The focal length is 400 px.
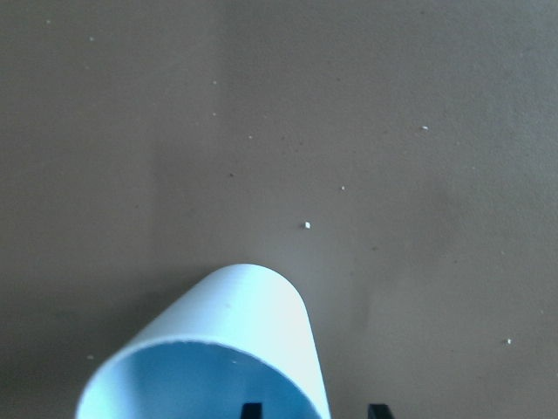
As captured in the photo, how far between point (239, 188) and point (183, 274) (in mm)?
51

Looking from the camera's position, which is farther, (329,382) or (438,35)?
(329,382)

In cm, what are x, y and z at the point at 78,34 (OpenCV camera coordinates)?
(-8.7, -7.5, 17.4)

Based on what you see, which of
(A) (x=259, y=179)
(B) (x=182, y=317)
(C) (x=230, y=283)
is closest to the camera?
(B) (x=182, y=317)

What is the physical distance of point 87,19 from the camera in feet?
0.564

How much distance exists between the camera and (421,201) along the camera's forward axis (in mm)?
177

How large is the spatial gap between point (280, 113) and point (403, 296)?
0.330 ft

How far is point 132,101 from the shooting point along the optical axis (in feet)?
0.585

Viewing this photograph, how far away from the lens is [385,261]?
18.5 cm

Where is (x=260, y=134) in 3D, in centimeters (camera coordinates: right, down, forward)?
(-0.9, -3.2, 17.7)

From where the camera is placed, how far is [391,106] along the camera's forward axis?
16.9 cm

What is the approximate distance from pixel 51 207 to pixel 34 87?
55 mm

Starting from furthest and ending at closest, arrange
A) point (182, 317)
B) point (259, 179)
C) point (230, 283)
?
point (259, 179)
point (230, 283)
point (182, 317)

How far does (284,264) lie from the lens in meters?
0.189

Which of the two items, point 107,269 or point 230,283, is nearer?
point 230,283

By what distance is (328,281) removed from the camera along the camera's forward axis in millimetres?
189

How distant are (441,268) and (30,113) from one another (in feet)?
0.657

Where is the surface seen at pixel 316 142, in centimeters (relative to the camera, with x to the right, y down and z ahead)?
(1.6, -2.8, 17.5)

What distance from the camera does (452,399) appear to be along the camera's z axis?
0.197 metres

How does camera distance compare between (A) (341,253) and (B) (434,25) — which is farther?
(A) (341,253)

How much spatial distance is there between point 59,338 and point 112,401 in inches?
3.94

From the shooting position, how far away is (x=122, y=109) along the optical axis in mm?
179

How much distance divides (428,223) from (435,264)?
2.0 centimetres
